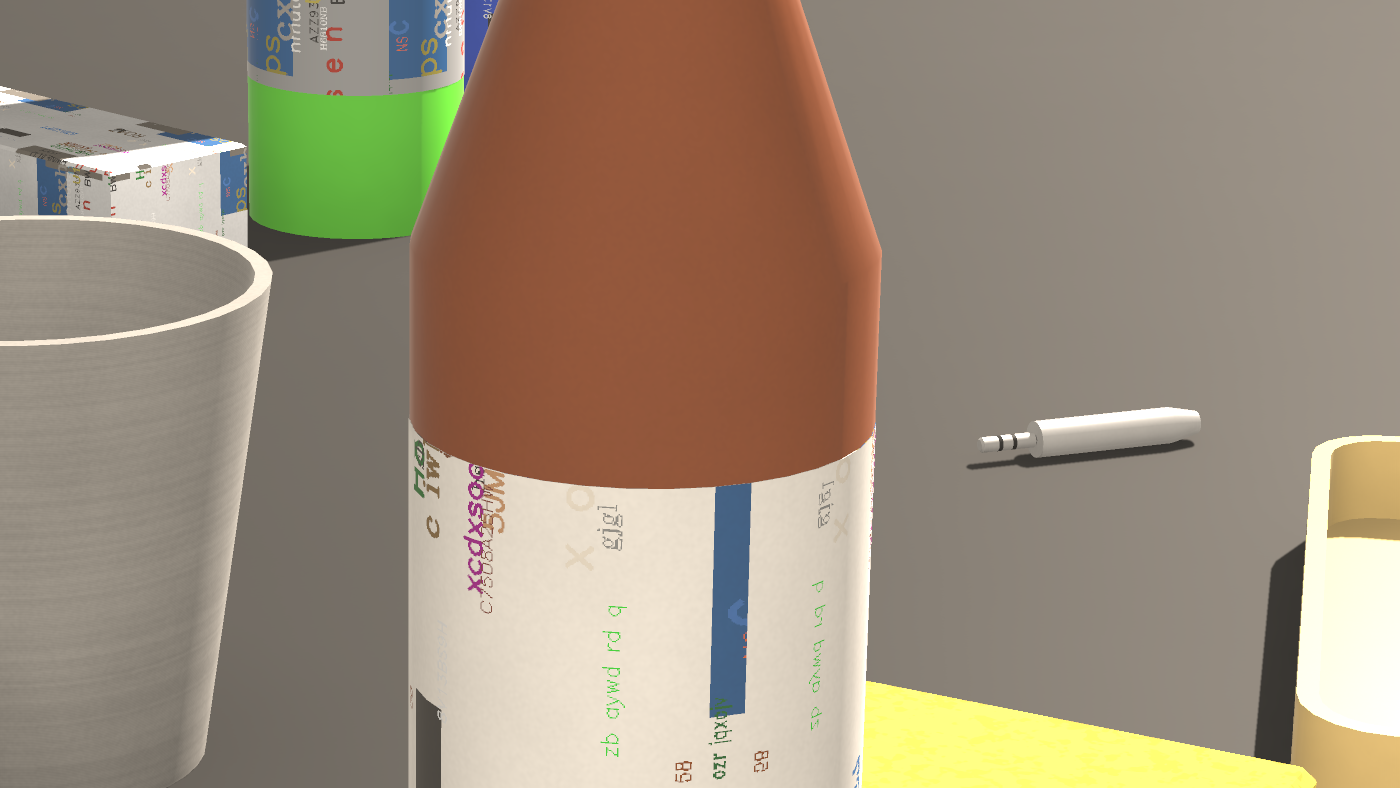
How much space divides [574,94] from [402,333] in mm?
483

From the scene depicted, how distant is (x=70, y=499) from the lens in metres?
0.609

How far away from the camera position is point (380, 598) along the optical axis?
29.11 inches

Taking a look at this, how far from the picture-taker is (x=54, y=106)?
99.5 centimetres

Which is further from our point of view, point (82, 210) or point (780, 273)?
point (82, 210)

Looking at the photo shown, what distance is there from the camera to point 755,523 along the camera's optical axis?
0.452 meters

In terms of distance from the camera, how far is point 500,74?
45.1 centimetres

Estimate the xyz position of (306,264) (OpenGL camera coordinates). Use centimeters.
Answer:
(-10.5, 3.4, -98.3)

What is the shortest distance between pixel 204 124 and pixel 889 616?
46.2 centimetres

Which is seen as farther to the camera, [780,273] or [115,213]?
[115,213]

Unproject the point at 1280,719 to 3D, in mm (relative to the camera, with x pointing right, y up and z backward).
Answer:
(108, -61, -689)

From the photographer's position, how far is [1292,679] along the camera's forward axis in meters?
0.708

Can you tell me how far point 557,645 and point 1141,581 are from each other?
12.74 inches

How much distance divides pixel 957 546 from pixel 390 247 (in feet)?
0.895

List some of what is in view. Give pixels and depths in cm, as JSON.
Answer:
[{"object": "plug", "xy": [1098, 432], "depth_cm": 83.8}]

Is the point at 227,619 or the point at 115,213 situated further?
the point at 115,213

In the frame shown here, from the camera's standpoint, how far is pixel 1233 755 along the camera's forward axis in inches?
22.91

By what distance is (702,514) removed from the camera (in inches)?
17.68
